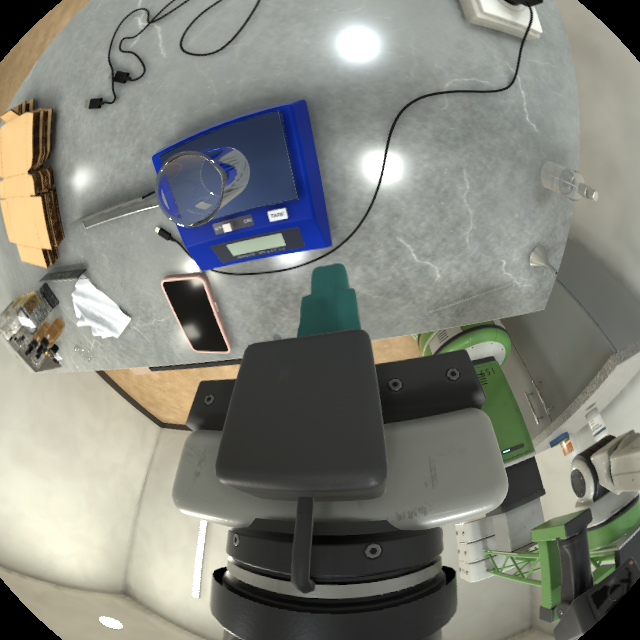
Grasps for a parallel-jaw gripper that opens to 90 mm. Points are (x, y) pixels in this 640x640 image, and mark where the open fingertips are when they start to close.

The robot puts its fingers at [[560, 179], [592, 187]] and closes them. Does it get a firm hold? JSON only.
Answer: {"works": true}

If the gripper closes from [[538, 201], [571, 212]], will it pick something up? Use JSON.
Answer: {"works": false, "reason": "misses"}

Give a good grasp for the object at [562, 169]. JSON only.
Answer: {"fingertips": [[567, 205], [582, 164]]}

